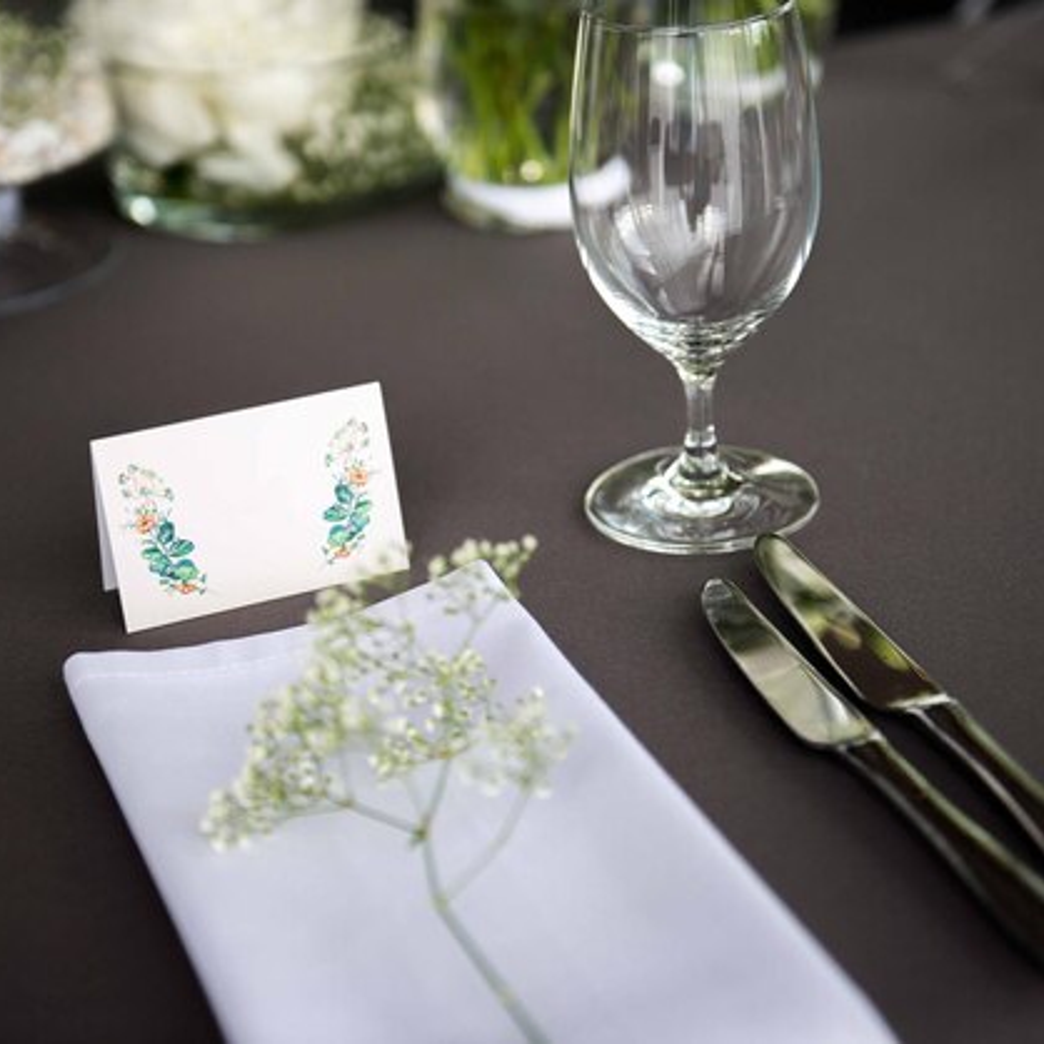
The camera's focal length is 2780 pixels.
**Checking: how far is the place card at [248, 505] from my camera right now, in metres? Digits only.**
0.906

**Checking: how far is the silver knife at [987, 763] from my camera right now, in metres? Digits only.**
0.793

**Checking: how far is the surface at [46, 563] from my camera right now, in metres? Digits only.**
0.962

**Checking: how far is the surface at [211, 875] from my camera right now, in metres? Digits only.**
0.778

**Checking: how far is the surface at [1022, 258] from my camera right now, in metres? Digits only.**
1.160

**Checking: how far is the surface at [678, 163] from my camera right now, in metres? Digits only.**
0.878

